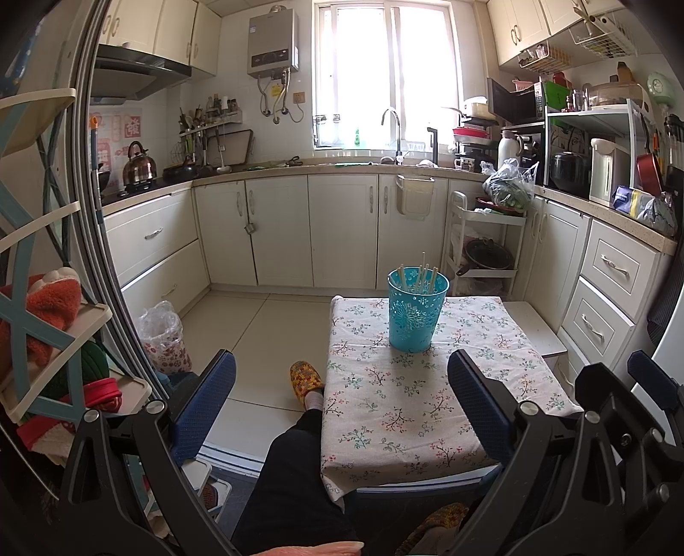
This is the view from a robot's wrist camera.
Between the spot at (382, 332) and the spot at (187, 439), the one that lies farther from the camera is the spot at (382, 332).
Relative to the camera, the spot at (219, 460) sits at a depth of 64.6 cm.
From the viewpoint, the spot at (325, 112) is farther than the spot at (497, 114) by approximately 48.5 cm.
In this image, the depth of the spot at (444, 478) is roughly 57.9 cm.
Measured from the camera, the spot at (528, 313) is 91.5 cm away.
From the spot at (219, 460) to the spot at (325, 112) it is 207.0 cm.
